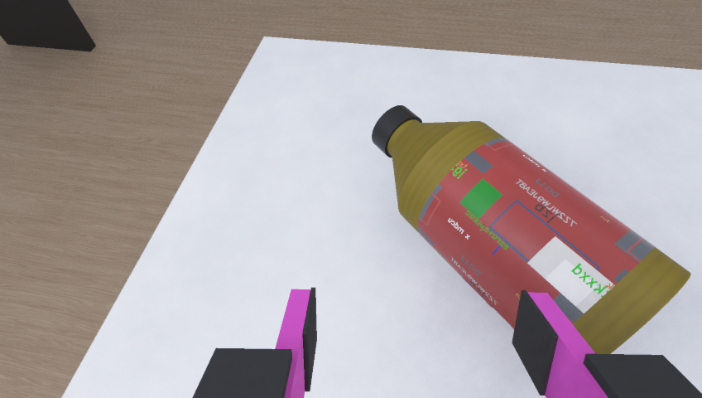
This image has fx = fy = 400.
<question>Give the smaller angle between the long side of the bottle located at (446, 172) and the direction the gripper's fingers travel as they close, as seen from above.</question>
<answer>around 53°</answer>
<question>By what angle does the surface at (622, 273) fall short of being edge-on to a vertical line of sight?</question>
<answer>around 81°</answer>
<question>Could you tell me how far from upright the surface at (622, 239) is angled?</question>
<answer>around 74°</answer>
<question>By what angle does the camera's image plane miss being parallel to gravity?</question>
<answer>around 54°</answer>
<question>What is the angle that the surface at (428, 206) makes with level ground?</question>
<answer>around 65°</answer>
